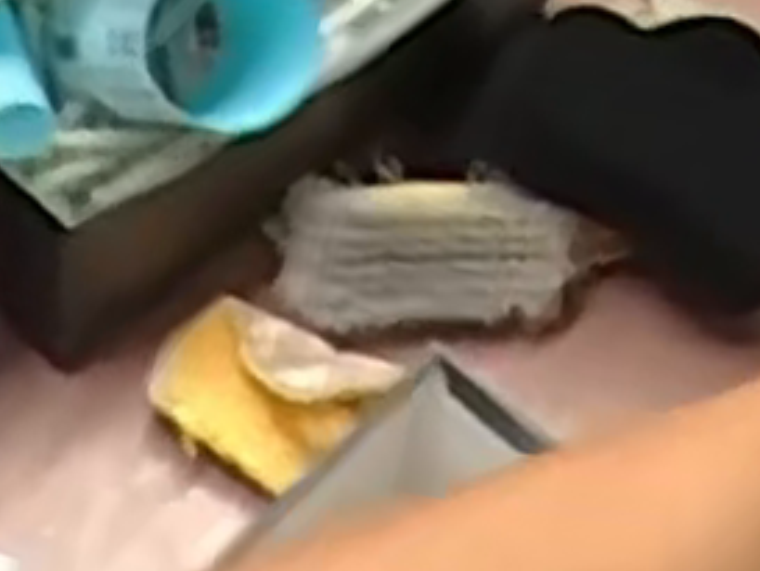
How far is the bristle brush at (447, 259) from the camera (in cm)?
73.5
